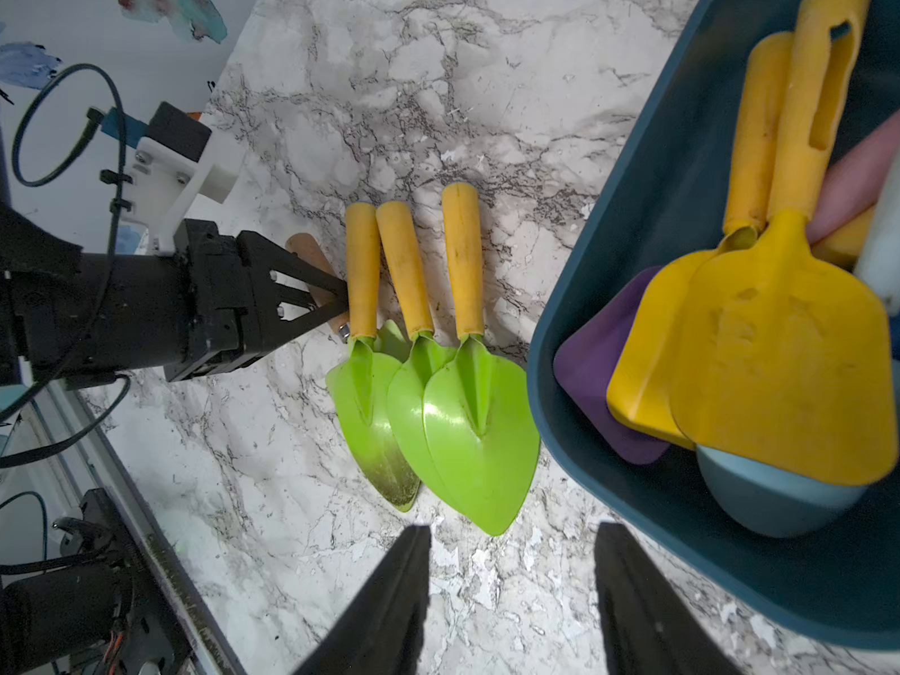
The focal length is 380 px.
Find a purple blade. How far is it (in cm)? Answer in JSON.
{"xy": [588, 354], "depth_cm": 18.8}
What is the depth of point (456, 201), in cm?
24.7
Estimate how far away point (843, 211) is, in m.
0.167
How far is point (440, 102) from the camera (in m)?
0.299
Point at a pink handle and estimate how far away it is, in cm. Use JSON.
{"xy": [851, 186], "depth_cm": 16.4}
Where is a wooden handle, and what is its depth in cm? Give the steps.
Position in the image: (461, 195)
Edges: (458, 183), (472, 334)
Size in pixels = √((472 − 458)² + (334 − 183)²) = 152 px
Real size ≈ 9.6 cm
Depth = focal length × real size ÷ size in pixels = 380 × 9.6 ÷ 152 = 24.0 cm
